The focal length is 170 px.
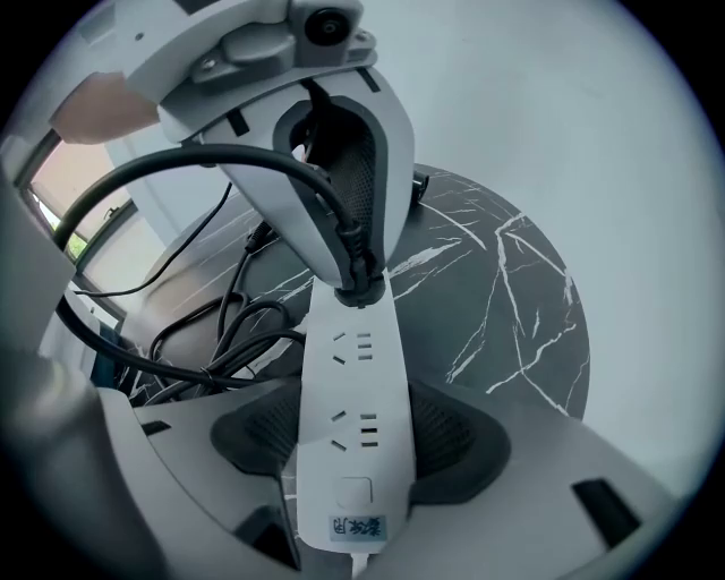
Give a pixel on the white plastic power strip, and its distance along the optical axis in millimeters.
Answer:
(349, 351), 94 millimeters

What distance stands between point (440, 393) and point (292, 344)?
107mm

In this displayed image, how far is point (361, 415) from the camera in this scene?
73 millimetres

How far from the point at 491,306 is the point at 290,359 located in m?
0.175

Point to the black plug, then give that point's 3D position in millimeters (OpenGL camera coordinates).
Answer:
(358, 288), at (-2, 4, -105)

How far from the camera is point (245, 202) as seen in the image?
32.2 centimetres

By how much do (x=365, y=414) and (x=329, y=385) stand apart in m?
0.024

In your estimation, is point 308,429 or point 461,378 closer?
point 308,429

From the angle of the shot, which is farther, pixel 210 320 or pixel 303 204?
pixel 210 320

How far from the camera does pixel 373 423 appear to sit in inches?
2.75

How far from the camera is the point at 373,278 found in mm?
105

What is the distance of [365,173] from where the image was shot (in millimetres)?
76

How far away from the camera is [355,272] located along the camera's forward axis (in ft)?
0.297

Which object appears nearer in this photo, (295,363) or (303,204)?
(303,204)

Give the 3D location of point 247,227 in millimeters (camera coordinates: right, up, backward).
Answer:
(-193, 114, -245)

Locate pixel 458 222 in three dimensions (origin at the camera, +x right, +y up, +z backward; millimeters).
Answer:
(135, 102, -211)

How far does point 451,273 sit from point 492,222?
15.1cm

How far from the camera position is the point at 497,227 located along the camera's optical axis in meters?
0.204

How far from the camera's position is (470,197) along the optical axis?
0.859 feet
